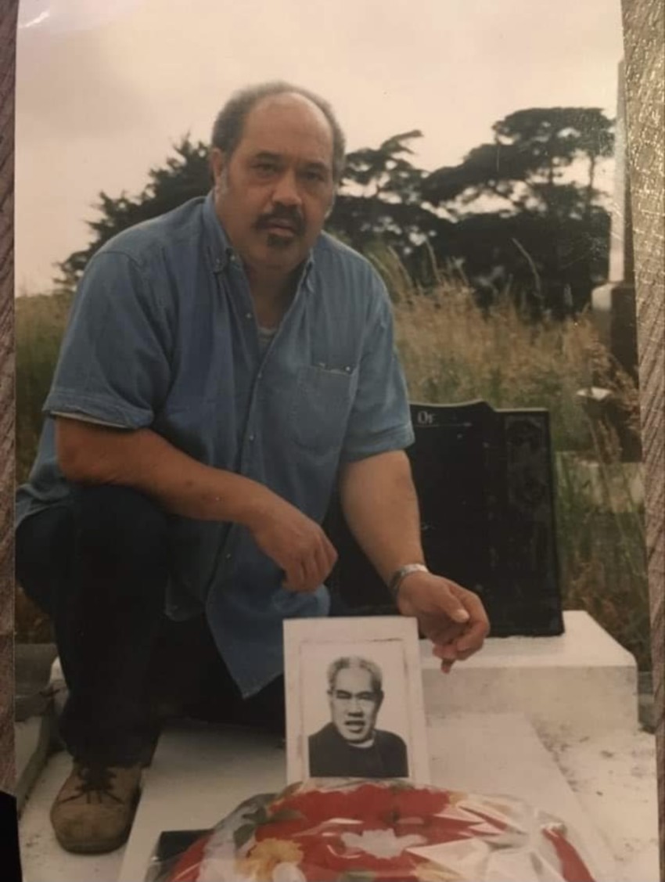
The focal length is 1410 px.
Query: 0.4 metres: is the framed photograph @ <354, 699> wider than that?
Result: no
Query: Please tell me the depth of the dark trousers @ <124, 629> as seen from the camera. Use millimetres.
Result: 1809 millimetres
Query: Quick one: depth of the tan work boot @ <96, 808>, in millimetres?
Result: 1788 millimetres
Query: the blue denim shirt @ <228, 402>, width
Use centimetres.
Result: 61.9 centimetres
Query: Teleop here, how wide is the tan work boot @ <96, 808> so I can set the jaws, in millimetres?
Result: 103 millimetres
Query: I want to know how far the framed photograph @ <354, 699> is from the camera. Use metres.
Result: 1.800 metres
